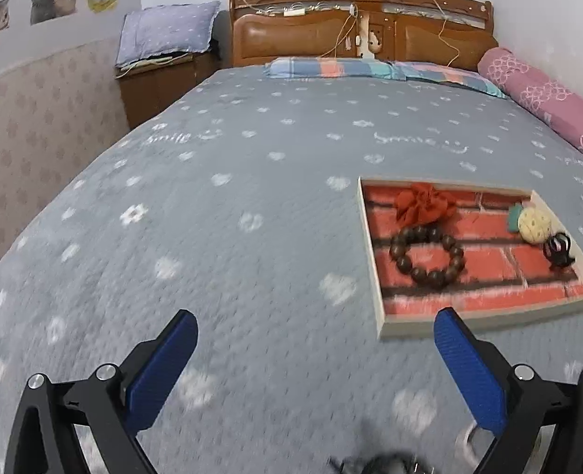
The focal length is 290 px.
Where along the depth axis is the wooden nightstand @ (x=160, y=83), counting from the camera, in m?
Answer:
1.459 metres.
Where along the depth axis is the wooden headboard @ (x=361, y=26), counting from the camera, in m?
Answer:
1.386 metres.
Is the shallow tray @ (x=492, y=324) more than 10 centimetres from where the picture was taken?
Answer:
Yes.
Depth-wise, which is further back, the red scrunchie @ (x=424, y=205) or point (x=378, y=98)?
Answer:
Point (x=378, y=98).
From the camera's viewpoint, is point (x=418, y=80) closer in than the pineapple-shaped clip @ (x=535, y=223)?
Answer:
No.
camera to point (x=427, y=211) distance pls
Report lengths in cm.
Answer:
33.3 centimetres.
